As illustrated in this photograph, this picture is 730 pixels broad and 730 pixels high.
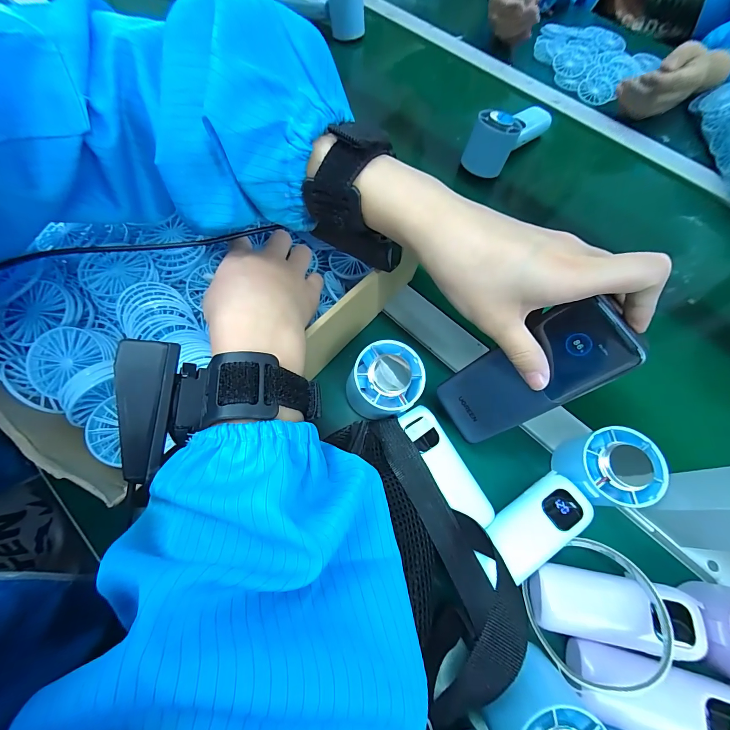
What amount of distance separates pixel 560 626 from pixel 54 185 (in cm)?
41.0

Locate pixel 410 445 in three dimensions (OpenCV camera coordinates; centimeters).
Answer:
(3.3, 5.8, 24.3)

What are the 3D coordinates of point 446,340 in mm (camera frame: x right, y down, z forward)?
(80, -24, 330)

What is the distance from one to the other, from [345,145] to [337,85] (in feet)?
0.153

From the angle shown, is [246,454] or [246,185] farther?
[246,185]

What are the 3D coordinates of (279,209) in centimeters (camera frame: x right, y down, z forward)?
(-5.2, -9.4, 20.4)

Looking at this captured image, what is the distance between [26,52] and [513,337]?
282 millimetres

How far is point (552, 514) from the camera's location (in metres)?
0.238

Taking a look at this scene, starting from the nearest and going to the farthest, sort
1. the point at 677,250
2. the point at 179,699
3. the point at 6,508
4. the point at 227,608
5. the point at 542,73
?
the point at 179,699 → the point at 227,608 → the point at 6,508 → the point at 677,250 → the point at 542,73

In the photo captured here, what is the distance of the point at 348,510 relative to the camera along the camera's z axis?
17.6 centimetres

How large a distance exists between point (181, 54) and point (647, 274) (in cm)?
25.6

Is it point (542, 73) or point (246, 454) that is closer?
point (246, 454)

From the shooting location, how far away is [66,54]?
16.7 cm

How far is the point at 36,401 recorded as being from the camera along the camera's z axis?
9.15 inches

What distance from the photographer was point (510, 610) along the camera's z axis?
0.185 metres

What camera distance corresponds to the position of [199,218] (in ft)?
0.697

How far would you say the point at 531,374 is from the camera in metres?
0.209

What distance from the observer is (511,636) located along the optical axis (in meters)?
0.179

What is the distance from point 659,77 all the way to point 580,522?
0.581 m

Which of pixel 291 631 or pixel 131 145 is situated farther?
pixel 131 145

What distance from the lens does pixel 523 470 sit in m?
0.278

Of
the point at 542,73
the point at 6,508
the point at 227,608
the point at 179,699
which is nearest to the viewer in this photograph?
the point at 179,699

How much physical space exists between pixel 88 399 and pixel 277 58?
235mm
